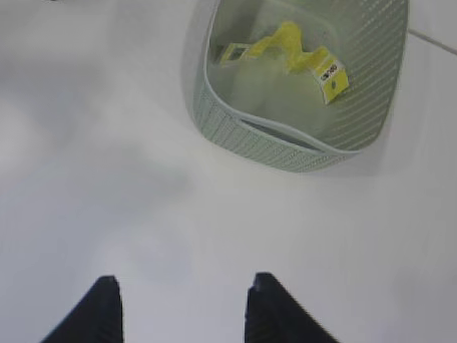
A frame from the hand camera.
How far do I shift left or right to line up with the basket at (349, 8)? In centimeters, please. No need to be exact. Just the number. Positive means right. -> 17
